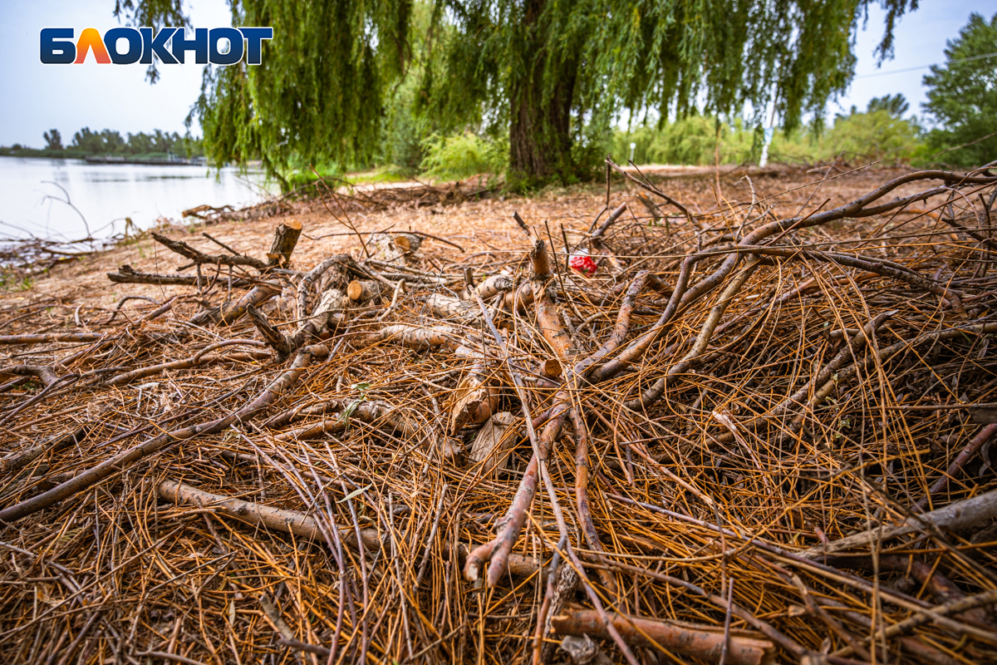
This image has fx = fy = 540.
distance between the peeled bark @ [494, 444] and the cut log @ [262, 514] (centimeters): 47.8
the peeled bark @ [494, 444] range from camera (centimeters): 113.9
the cut log @ [262, 514] minus the point at [740, 556] depth (centimeters): 14.3
the point at [65, 452] camera range (centimeters): 120.9
